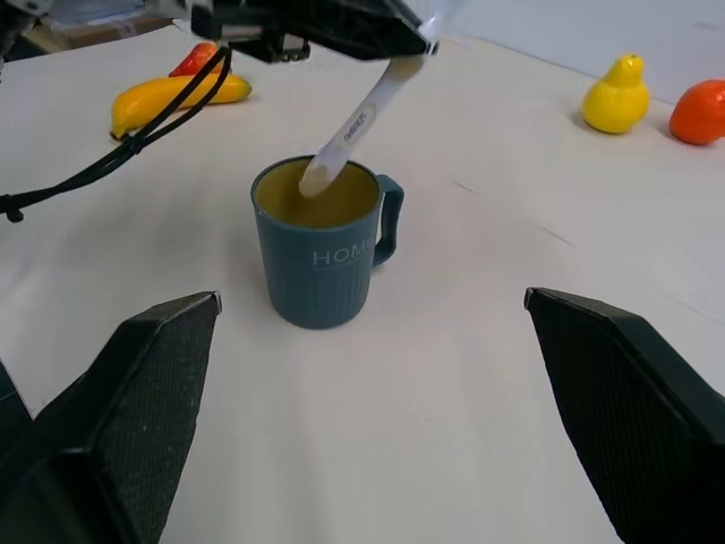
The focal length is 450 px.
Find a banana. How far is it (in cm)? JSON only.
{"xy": [142, 102], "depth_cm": 45.1}
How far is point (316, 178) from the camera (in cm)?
27.0
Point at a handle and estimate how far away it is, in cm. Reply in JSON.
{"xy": [393, 193], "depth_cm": 30.2}
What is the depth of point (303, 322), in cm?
30.2
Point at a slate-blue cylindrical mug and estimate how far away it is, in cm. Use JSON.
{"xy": [321, 252], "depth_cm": 25.1}
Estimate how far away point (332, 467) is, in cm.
24.6
